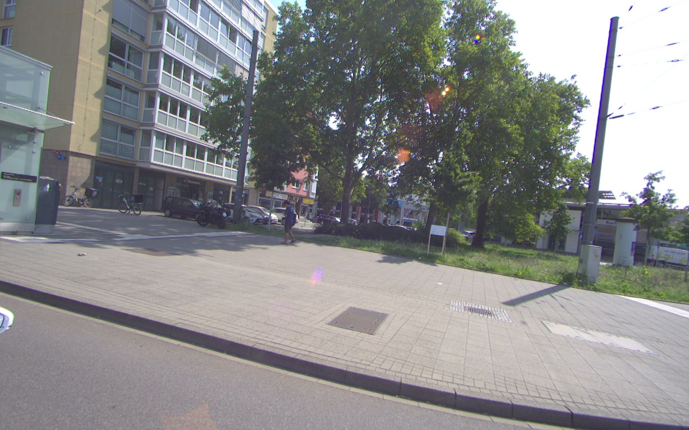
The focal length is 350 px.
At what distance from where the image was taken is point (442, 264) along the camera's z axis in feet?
43.8

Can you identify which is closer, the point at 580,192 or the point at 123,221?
the point at 123,221

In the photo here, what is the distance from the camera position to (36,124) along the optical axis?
864cm

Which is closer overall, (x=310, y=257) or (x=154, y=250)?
(x=154, y=250)

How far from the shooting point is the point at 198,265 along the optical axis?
8.06 m

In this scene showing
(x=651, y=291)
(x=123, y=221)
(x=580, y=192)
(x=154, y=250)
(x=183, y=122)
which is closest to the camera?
(x=154, y=250)

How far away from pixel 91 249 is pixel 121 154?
65.9 feet

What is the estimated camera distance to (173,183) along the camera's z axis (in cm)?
2920

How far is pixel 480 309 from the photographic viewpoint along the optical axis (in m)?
7.36

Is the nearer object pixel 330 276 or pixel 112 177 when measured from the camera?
pixel 330 276

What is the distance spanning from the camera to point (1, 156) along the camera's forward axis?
842 centimetres

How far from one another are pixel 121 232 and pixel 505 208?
3400 centimetres

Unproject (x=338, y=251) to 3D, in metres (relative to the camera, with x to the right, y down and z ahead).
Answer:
(-0.28, 0.99, 13.75)

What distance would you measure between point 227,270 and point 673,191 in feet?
70.4

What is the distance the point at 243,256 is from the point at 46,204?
16.6 feet

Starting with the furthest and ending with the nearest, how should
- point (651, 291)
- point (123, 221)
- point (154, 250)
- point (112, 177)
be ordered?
point (112, 177) > point (123, 221) > point (651, 291) > point (154, 250)

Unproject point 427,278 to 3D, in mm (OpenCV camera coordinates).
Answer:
(2336, 1474, 10118)

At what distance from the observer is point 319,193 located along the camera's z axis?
6406 centimetres

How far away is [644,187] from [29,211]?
25706 mm

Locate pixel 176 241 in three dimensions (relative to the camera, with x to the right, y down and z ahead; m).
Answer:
(-5.53, 0.52, 11.53)

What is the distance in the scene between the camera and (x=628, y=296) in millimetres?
11596

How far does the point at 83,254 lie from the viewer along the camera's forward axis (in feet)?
24.7

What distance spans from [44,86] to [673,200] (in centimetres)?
2558
